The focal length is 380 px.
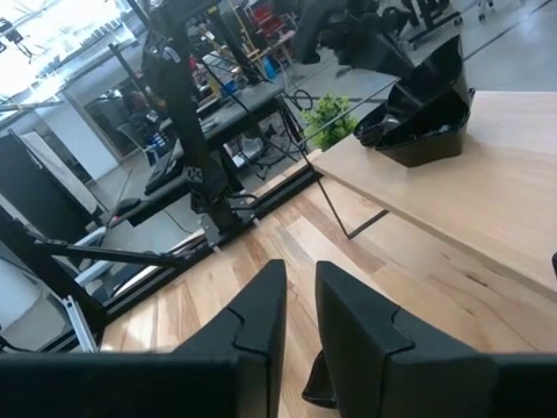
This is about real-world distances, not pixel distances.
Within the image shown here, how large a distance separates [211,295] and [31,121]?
3834 mm

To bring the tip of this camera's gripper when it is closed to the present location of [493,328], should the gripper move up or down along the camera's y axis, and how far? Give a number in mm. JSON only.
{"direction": "down", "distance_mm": 97}

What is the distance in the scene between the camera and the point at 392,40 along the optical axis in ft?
1.327

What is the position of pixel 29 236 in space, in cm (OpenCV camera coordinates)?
(-45.8, 5.0, 66.3)

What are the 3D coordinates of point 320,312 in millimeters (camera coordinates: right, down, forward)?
(11, 27, 97)

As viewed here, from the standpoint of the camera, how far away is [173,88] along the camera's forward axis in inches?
24.75

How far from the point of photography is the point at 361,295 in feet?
0.266

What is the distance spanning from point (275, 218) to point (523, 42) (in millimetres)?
2826

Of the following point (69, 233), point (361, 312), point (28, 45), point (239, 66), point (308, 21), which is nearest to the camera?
point (361, 312)

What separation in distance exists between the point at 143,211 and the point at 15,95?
126.59 inches

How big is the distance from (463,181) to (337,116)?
0.480 metres

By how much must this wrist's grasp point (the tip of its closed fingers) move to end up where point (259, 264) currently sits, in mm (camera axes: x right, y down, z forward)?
(-42, 83, 577)

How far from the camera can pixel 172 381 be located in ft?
0.112

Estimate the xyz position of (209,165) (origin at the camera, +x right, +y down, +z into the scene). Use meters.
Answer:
(-0.139, -0.087, 0.747)

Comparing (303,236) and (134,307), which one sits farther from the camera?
(134,307)

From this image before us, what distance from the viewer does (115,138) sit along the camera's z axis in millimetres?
4013

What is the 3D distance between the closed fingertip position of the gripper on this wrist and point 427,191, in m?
0.270

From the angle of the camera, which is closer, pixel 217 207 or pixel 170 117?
pixel 170 117

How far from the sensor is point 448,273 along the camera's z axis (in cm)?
44.9

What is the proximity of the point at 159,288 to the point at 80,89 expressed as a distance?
3.695m

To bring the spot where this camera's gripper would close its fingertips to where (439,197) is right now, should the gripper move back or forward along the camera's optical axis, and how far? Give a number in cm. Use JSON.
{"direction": "forward", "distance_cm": 21.9}

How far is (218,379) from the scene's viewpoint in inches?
1.34

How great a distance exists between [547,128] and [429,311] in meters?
0.214

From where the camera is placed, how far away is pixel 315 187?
83.3 centimetres

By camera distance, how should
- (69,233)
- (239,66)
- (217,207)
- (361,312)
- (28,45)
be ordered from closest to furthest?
(361,312)
(217,207)
(239,66)
(69,233)
(28,45)

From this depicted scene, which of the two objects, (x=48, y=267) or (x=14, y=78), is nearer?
(x=48, y=267)

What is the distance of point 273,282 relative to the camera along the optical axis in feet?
0.289
